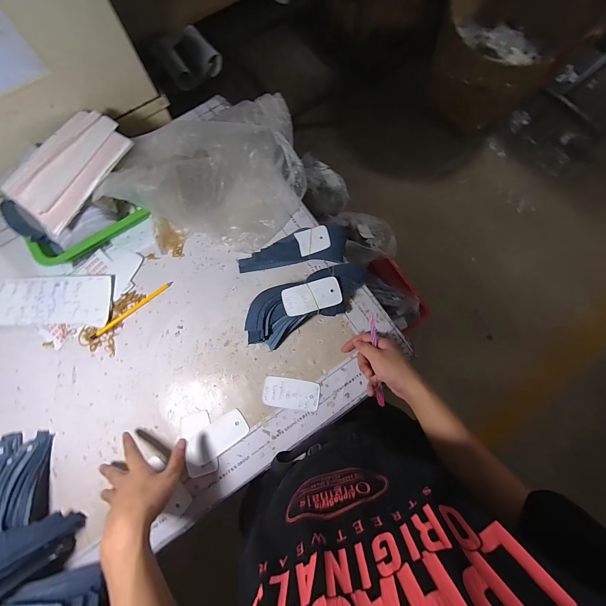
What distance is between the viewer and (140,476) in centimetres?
41.1

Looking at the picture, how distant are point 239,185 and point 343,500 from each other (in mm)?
571

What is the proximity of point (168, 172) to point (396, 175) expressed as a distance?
171.3 cm

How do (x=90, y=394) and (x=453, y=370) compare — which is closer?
(x=90, y=394)

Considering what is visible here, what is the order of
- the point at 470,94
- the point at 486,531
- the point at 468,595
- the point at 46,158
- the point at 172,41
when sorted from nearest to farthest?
the point at 468,595 < the point at 486,531 < the point at 46,158 < the point at 172,41 < the point at 470,94

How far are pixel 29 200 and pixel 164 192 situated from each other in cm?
23.6

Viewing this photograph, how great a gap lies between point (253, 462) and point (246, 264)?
36.9 cm

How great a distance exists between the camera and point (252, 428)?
1.705ft

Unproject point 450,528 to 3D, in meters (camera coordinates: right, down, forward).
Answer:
(0.120, 0.183, 0.234)

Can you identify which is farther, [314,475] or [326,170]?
[326,170]

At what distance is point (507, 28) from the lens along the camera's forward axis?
149.9cm

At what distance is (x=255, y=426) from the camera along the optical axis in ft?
1.71

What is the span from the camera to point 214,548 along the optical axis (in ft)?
1.65

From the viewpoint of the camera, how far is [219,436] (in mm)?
515

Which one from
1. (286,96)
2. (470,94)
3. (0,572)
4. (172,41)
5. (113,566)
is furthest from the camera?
(286,96)

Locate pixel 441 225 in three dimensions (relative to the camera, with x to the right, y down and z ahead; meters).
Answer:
(0.841, -0.472, 1.757)

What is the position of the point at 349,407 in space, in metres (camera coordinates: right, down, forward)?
(0.085, 0.193, 0.532)

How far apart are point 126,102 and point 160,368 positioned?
0.54 meters

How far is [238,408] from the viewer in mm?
527

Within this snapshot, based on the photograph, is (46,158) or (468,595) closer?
(468,595)

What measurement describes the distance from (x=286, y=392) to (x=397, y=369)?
20.5 cm

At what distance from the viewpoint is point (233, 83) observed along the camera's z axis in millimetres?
1674

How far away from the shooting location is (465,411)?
62.78 inches
